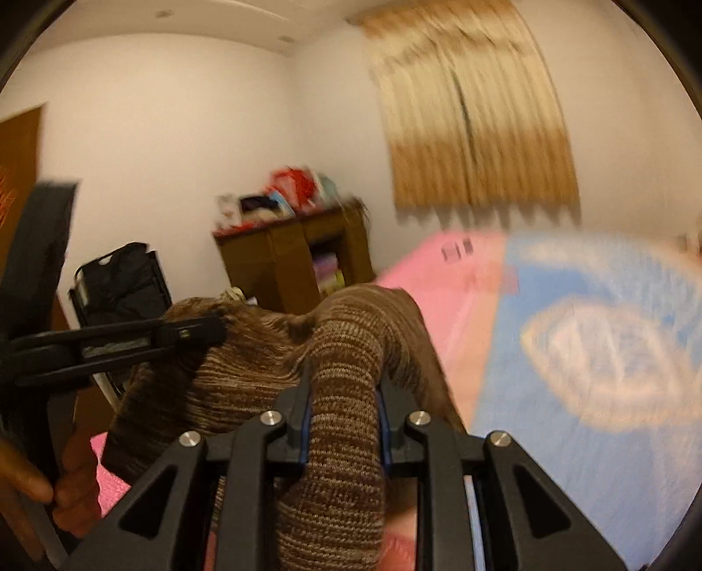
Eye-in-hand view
The scene depth at pixel (177, 158) is 1.4 meters.
Along the camera's viewing axis, pixel (257, 251) is 1.6 meters out.
Between pixel (236, 431) and pixel (177, 158), the distance is 2.0 meters.
The camera is separated from pixel (373, 212) by 2.3 meters.
In this image, the depth of pixel (413, 231) is roughly 2.1 meters.
Pixel (257, 251) and pixel (373, 212) sit about 1.2 meters from each other.
The actual distance between pixel (413, 231) and pixel (350, 437) is close to 2.2 meters.
